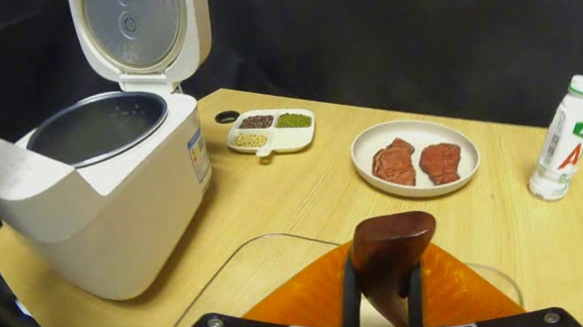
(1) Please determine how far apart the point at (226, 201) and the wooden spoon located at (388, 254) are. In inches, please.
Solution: 14.8 inches
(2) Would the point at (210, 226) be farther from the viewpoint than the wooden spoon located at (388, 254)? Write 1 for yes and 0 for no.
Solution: 1
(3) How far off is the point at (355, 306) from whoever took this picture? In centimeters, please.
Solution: Around 10.0 centimeters.
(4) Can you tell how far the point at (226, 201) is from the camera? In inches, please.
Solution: Estimated at 18.2 inches.
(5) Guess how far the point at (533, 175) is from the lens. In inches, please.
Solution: Roughly 13.9 inches from the viewpoint.
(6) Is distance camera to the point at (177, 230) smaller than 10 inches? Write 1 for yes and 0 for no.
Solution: 0
